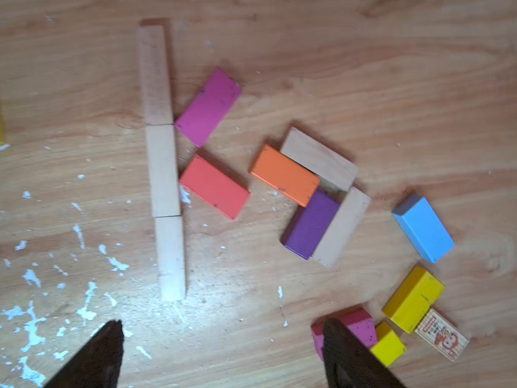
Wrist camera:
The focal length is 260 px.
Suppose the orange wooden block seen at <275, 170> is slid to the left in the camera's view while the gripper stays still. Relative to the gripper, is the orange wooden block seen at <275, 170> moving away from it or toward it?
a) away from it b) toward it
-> b
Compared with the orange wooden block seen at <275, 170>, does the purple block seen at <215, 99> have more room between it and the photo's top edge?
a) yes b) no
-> b
